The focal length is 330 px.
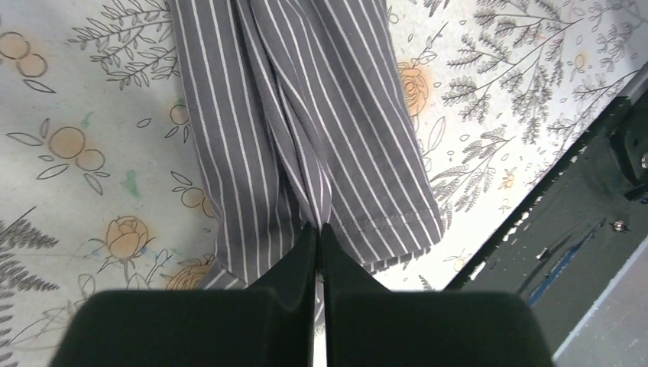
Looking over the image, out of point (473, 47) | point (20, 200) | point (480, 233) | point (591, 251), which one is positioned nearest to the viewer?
point (20, 200)

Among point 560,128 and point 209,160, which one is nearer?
point 209,160

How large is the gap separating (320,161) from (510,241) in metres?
0.158

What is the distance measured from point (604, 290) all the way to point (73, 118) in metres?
0.376

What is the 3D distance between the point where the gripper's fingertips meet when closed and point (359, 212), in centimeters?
2.1

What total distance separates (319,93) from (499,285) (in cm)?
18.4

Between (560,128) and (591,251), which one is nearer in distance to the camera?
(560,128)

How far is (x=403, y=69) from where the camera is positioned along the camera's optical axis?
0.572ft

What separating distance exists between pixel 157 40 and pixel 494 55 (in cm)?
18.2

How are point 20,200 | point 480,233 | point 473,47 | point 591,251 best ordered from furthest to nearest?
1. point 591,251
2. point 480,233
3. point 473,47
4. point 20,200

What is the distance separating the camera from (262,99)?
14.1cm

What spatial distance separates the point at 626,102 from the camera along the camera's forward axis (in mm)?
244

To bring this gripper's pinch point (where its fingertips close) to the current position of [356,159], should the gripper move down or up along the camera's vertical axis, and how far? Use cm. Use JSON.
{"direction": "up", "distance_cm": 3.2}

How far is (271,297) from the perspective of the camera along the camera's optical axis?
3.5cm

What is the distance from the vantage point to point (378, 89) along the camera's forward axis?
0.153 m

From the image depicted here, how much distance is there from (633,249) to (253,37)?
1.113 feet

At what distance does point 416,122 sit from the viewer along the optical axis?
0.183m

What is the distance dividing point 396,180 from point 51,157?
0.476ft

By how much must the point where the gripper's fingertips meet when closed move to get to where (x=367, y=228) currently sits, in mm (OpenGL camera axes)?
(23, -1, -10)

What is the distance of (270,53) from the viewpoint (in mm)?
138

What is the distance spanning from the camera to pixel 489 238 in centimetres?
21.8

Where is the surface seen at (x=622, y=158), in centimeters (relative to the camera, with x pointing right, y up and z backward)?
(22.4, 2.2, -24.5)

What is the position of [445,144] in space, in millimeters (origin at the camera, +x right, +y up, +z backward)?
(70, 25, -192)

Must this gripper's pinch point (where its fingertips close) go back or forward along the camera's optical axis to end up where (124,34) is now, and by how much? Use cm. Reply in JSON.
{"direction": "back", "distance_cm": 2.1}

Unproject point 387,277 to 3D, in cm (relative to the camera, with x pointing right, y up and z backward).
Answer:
(3.6, -5.3, -19.3)

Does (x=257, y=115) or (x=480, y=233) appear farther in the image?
(x=480, y=233)

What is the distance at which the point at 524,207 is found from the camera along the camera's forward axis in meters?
0.225
